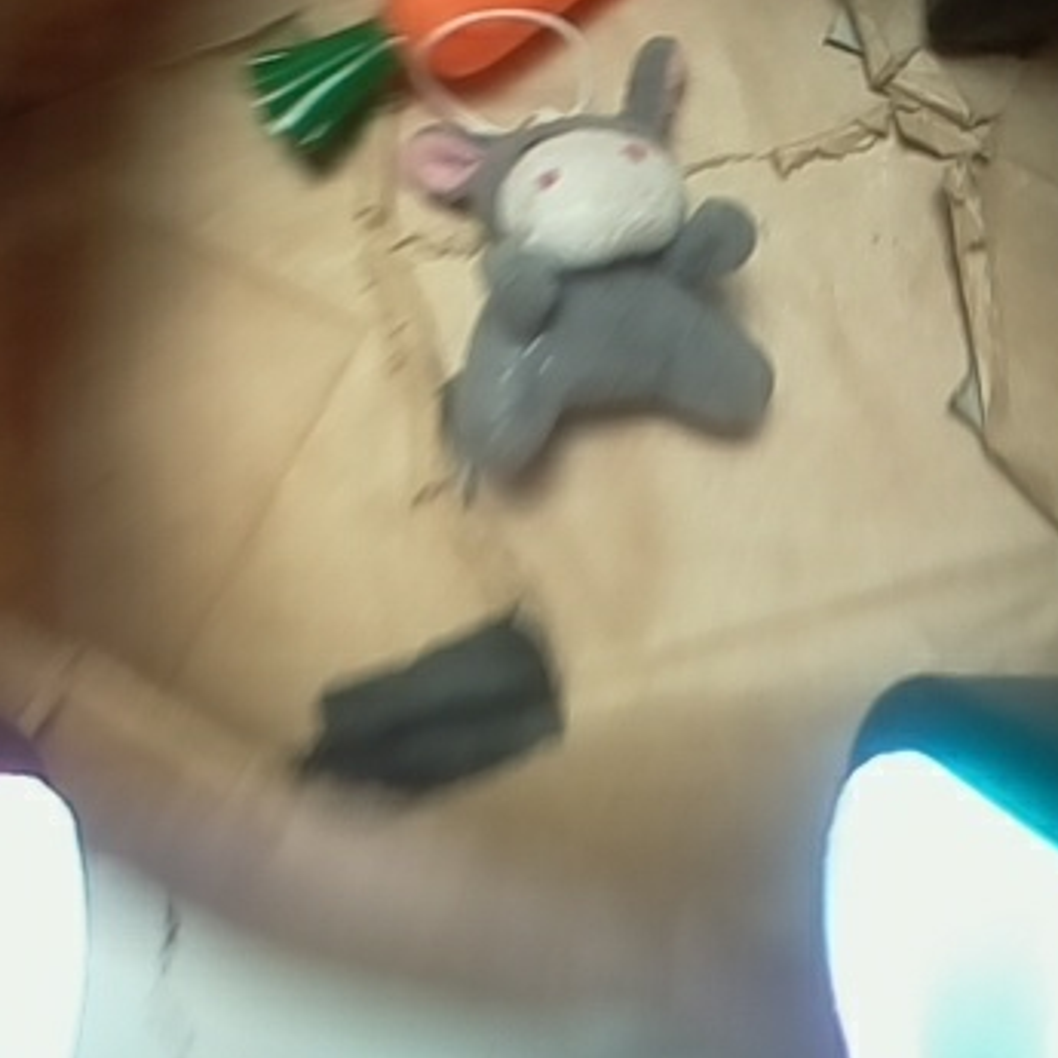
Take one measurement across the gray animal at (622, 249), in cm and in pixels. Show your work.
True span ≈ 5.0 cm
Edge pixels: (485, 276), (753, 225)
Span in the image = √((753 − 485)² + (276 − 225)²) = 273 px
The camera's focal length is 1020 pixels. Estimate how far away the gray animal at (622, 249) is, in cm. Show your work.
Distance = focal length × true span ÷ span in the image = 1020 × 5.0 ÷ 273 = 18.7 cm
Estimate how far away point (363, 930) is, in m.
0.198
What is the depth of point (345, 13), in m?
0.218
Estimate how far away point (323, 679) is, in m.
0.204
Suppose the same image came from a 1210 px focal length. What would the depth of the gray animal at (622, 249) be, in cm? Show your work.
Distance = focal length × true span ÷ span in the image = 1210 × 5.0 ÷ 273 = 22.2 cm
